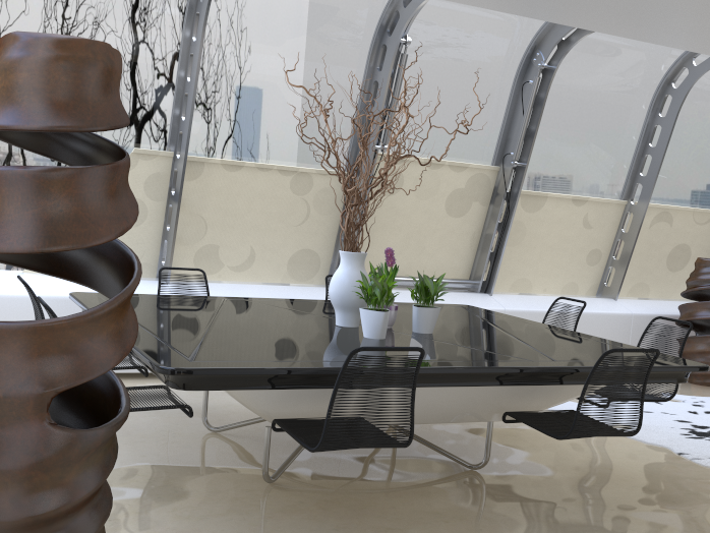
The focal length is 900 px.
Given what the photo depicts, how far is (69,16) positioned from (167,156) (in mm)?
1209

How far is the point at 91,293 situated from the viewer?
227 inches

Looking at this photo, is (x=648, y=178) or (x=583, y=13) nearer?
(x=583, y=13)

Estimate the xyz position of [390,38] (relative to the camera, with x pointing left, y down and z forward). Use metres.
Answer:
(-0.28, -1.81, 7.24)

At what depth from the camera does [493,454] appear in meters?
5.55

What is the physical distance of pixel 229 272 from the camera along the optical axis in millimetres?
7611

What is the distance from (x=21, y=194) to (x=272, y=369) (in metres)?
1.66

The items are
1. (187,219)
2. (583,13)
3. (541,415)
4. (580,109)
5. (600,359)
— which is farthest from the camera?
(580,109)

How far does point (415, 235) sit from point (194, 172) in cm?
214

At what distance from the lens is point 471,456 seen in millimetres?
5463

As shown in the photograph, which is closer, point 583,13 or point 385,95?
point 583,13

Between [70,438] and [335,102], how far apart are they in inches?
216

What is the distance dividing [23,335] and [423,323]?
10.4ft

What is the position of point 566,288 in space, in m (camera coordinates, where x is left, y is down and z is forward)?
(-2.15, 0.22, 9.18)

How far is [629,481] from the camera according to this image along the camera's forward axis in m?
5.19

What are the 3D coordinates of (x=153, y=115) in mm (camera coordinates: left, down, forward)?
(1537, -1149, 6927)

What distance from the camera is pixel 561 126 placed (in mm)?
8465

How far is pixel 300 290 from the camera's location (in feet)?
25.0

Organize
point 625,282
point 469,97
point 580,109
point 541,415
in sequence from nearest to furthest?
point 541,415
point 469,97
point 580,109
point 625,282

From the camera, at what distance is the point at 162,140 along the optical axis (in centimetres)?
703

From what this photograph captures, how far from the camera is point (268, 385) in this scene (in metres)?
3.81

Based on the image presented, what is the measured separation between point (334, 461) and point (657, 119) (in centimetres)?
541

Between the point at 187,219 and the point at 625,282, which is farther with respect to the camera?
the point at 625,282
